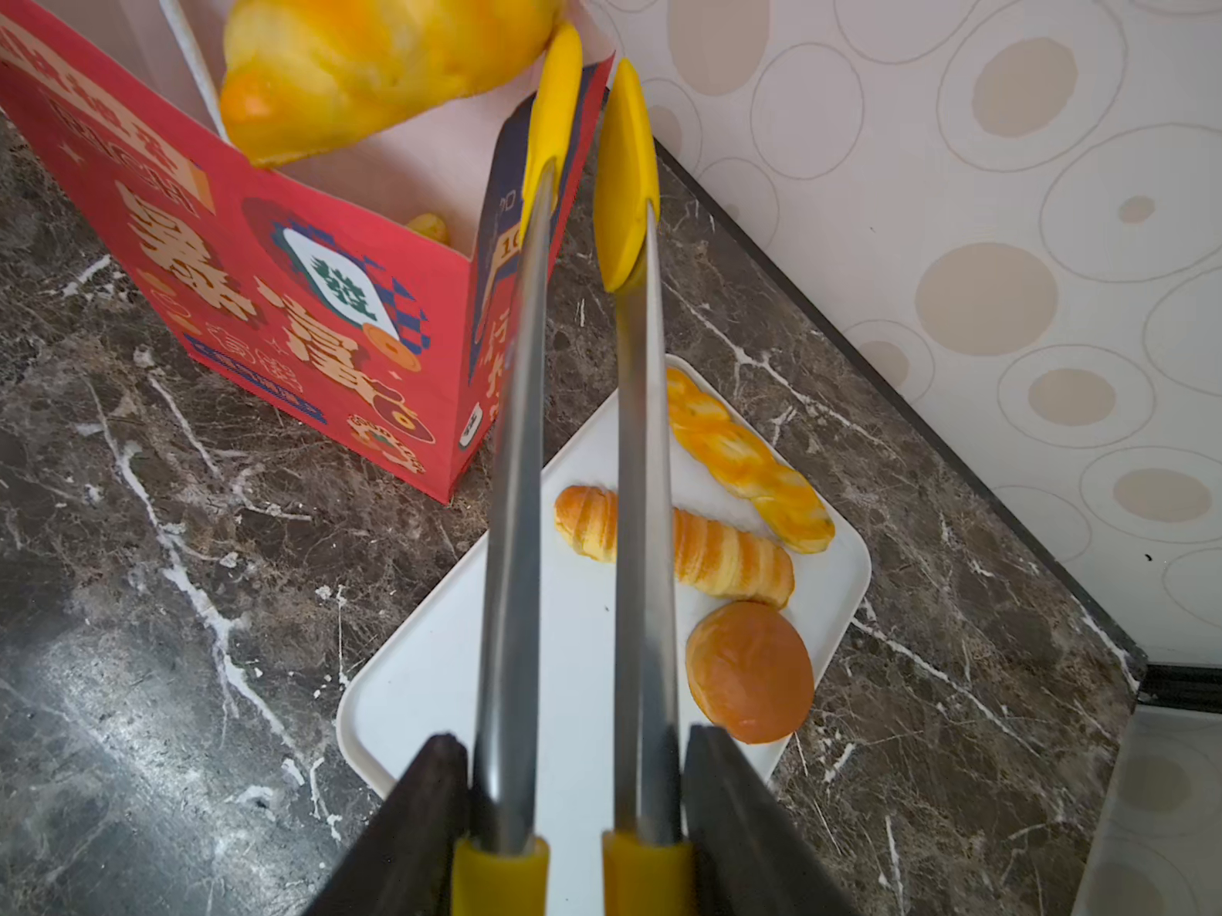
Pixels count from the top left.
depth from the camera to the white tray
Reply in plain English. The white tray sits 349 mm from the camera.
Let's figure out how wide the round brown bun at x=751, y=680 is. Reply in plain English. The width of the round brown bun at x=751, y=680 is 91 mm.
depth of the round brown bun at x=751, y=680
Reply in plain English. The distance from the camera to the round brown bun at x=751, y=680 is 370 mm.
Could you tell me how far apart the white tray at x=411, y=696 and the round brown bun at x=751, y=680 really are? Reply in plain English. A straight line from the white tray at x=411, y=696 to the round brown bun at x=751, y=680 would be 237 mm long.
